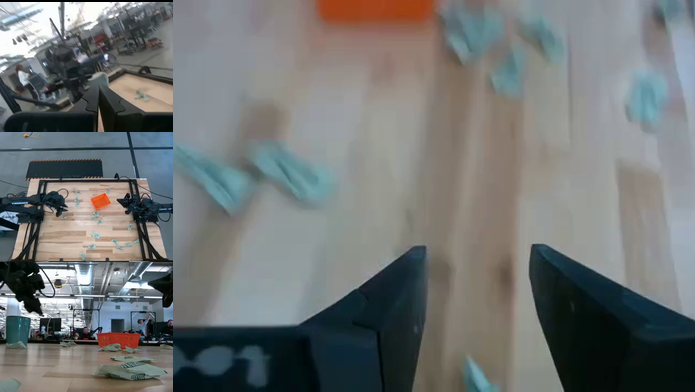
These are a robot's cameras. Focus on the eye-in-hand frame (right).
Comparing the spot at (581, 178) with the spot at (650, 116), the nearer to the camera is the spot at (581, 178).
The camera is separated from the spot at (400, 17) by 30.7 centimetres.
The spot at (302, 353) sits 3.5 centimetres from the camera.
